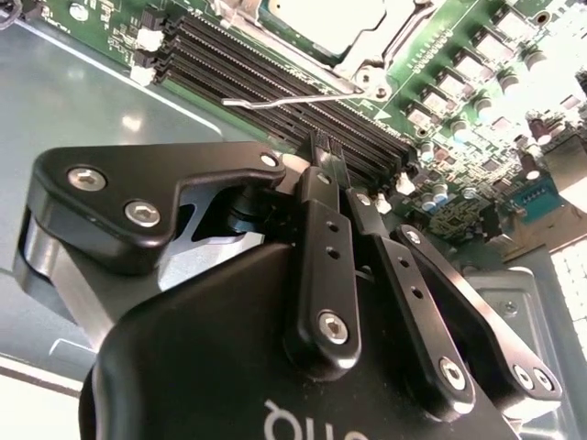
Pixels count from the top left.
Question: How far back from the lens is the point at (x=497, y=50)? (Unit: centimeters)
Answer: 15.2 cm

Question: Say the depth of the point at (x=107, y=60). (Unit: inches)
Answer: 7.7 in

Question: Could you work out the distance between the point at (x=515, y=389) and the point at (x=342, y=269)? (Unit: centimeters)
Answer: 5.0 cm

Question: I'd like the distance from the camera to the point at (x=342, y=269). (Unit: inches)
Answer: 3.4 in

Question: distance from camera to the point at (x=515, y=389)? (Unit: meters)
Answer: 0.085 m

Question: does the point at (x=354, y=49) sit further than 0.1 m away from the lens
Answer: yes

